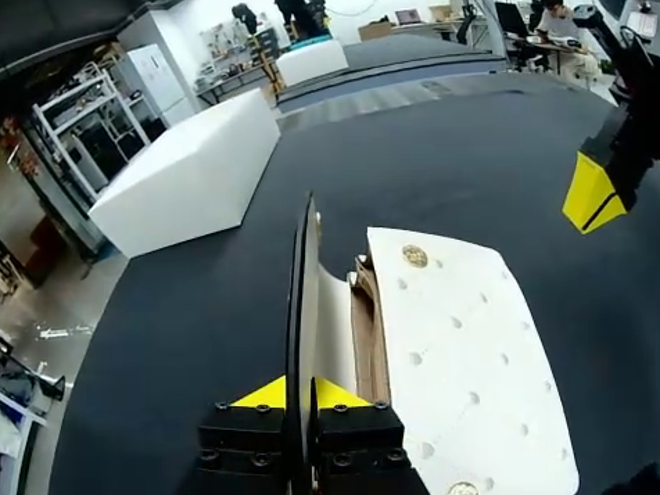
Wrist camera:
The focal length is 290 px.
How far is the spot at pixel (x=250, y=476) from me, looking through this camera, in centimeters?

5.7

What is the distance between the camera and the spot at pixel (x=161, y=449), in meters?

0.215

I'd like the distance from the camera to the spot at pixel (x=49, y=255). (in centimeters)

257.4

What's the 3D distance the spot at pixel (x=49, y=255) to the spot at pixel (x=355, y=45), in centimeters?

437.5

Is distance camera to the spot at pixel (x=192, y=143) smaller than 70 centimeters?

yes

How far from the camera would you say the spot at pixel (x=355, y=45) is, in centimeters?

209.6

